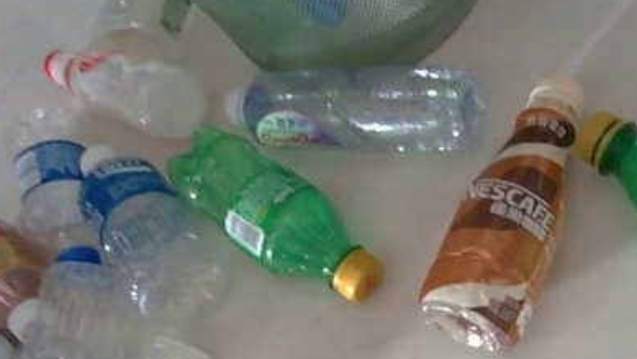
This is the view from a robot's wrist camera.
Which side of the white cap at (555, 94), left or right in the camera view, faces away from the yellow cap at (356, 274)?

right

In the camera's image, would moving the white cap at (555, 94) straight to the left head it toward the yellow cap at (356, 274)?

yes

